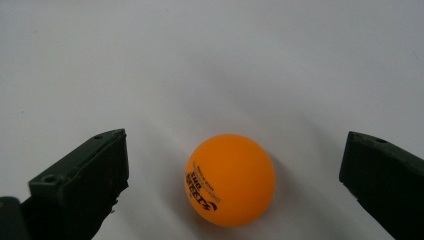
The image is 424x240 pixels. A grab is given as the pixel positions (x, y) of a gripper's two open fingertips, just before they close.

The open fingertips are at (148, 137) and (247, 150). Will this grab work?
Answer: No

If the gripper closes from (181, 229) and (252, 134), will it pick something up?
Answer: Yes

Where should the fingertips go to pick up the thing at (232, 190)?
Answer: [[169, 170], [290, 199]]

